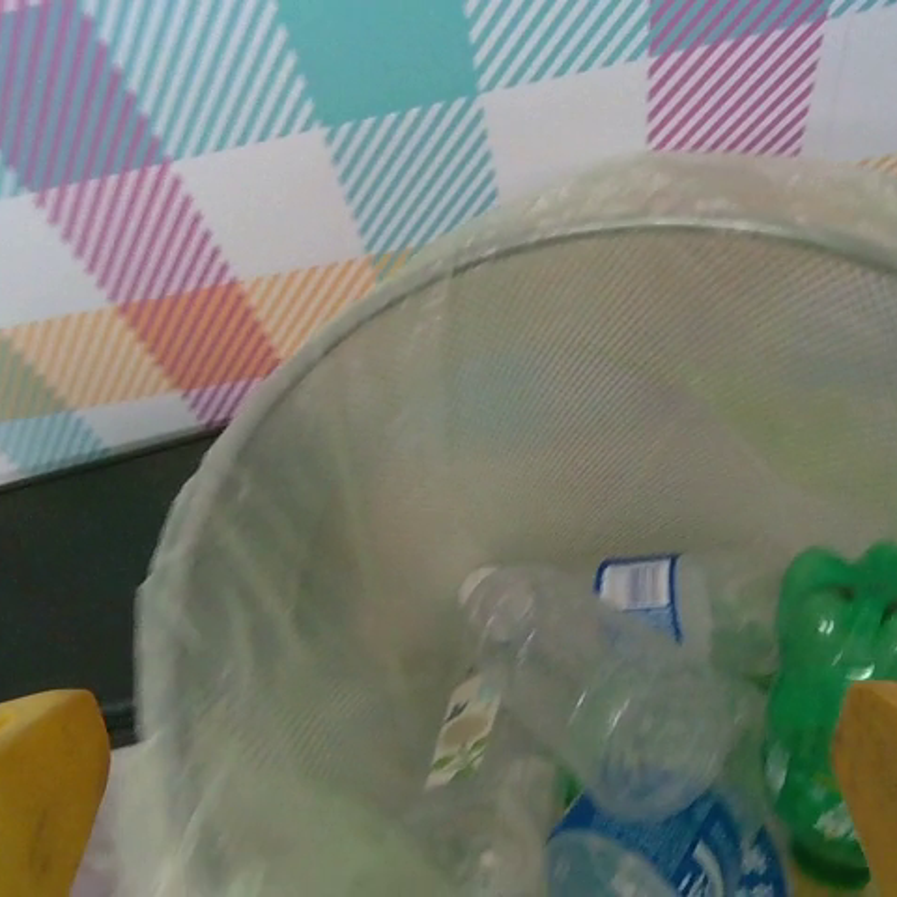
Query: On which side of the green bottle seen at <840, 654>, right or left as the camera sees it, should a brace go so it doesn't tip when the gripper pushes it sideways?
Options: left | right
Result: right
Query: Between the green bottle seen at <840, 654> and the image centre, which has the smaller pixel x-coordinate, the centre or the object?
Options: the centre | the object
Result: the centre
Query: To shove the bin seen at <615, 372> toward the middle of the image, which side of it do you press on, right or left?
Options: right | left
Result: right
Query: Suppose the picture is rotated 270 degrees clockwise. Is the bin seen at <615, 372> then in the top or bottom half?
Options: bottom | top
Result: top
